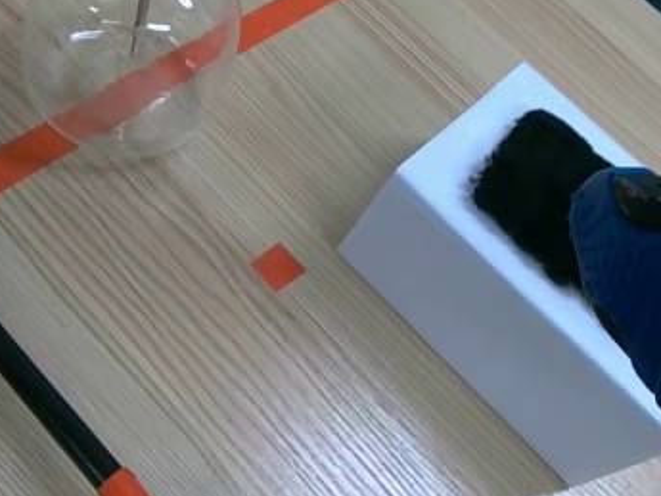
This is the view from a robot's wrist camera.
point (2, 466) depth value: 28 cm
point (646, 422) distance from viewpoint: 30 cm
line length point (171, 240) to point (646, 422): 21 cm
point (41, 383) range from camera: 28 cm
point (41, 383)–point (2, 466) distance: 3 cm
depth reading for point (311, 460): 32 cm
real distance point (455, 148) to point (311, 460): 15 cm
